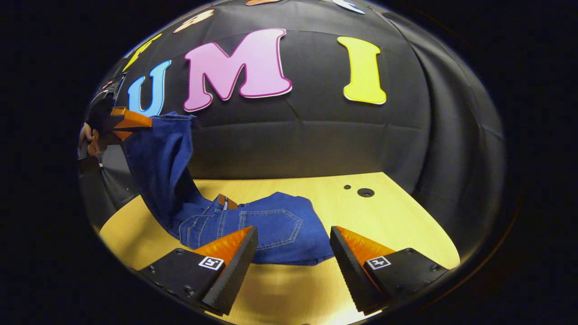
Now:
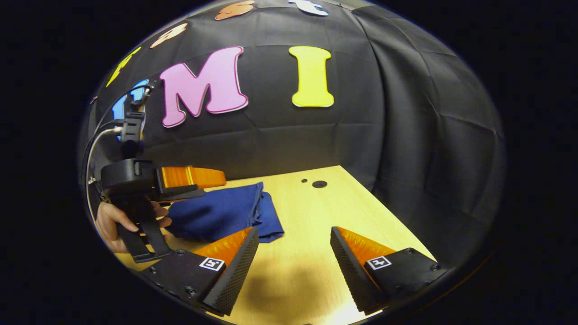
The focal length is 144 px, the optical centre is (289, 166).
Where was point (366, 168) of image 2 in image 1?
[408, 177]
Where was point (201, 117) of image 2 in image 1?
[231, 101]
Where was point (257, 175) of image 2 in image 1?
[292, 176]
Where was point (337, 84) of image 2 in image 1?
[388, 81]
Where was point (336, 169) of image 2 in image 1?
[381, 177]
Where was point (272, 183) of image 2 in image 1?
[309, 186]
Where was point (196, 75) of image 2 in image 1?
[229, 54]
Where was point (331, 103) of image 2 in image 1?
[384, 100]
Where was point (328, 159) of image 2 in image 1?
[374, 164]
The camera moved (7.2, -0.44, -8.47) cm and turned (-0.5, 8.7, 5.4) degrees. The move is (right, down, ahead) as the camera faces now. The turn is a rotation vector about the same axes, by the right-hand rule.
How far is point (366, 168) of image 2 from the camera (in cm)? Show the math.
Same point in image 1: (408, 177)
Lens distortion: too large to triangulate
Depth by eye ≈ 66.7 cm
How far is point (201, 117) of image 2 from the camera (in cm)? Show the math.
Same point in image 1: (231, 101)
Lens distortion: too large to triangulate
Depth by eye ≈ 43.6 cm
